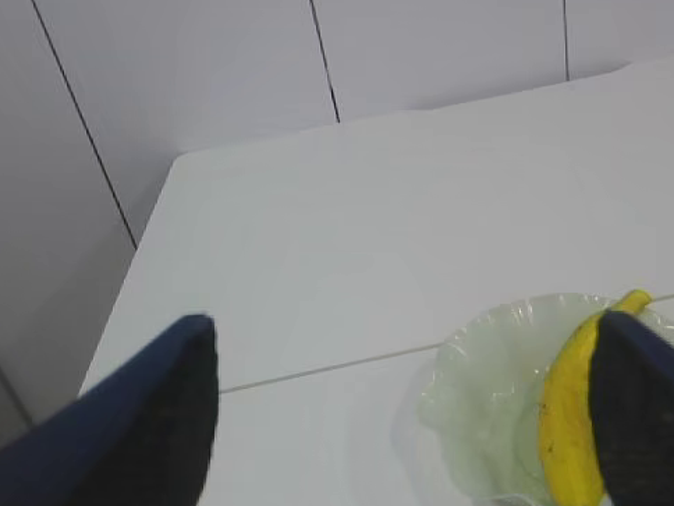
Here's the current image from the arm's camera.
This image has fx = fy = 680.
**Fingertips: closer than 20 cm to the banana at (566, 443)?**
No.

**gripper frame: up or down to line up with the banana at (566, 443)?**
Down.

